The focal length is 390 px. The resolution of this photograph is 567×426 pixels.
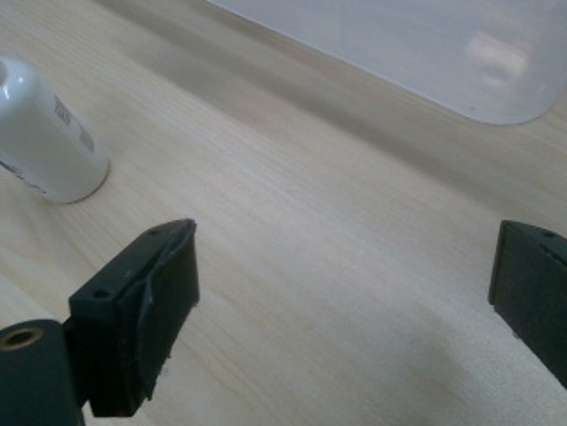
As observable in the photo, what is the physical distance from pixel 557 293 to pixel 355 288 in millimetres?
70

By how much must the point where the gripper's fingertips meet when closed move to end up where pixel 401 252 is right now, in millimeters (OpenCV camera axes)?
(27, 8, 27)

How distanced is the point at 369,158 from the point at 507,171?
0.181 feet

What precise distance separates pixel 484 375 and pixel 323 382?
0.05 meters

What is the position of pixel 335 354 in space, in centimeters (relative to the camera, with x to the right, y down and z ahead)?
(1.7, 4.6, 12.6)

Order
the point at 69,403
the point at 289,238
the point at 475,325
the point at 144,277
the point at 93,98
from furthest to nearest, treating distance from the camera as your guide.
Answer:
1. the point at 93,98
2. the point at 289,238
3. the point at 475,325
4. the point at 144,277
5. the point at 69,403

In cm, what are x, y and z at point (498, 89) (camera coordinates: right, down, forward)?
(9.7, -5.6, 16.7)

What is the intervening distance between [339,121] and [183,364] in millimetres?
115

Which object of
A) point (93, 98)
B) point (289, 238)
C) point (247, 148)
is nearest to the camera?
point (289, 238)

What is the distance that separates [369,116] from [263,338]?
0.10m

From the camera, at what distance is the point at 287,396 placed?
0.400 ft

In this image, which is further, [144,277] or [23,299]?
[23,299]

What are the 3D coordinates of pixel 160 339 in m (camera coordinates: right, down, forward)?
(-0.024, 0.025, 0.077)

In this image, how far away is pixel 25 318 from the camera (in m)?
0.14

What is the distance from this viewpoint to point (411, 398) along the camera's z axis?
0.383 ft

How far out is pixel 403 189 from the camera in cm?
15.0

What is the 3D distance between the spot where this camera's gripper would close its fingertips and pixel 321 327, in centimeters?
3.7

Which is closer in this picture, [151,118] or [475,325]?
[475,325]

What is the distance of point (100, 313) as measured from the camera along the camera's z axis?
2.45 inches

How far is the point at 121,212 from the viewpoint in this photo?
16.1cm

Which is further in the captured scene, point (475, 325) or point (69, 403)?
point (475, 325)

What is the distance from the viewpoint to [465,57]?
0.585ft

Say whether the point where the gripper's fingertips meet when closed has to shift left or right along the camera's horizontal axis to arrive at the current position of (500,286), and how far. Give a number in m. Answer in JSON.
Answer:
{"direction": "right", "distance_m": 0.036}

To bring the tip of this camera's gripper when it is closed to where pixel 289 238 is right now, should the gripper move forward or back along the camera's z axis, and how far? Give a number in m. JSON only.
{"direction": "forward", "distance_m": 0.035}

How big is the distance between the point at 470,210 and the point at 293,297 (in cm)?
7.5

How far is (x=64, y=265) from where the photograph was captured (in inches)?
6.03

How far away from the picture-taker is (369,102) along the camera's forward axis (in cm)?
17.3
